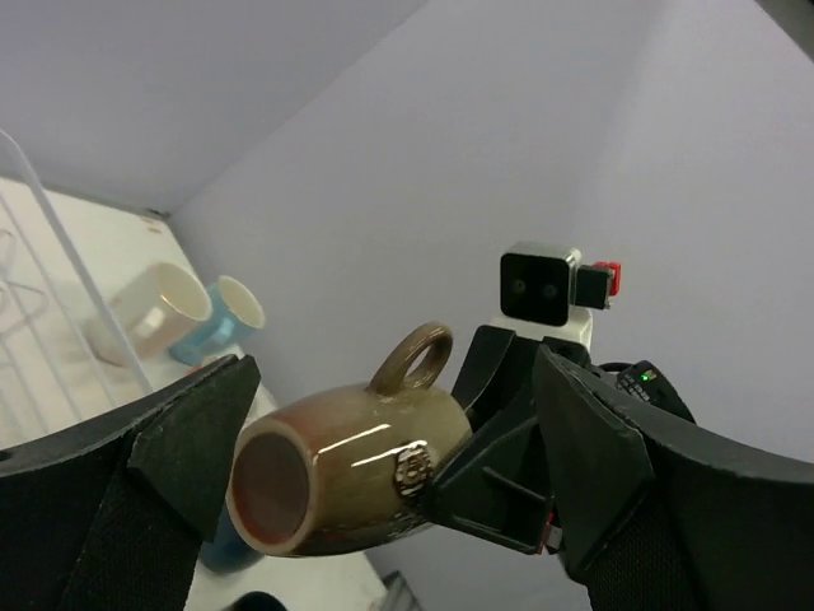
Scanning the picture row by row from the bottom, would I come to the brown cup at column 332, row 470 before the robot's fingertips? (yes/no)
Yes.
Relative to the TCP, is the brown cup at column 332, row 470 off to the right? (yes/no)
No.
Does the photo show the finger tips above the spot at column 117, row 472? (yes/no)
Yes.
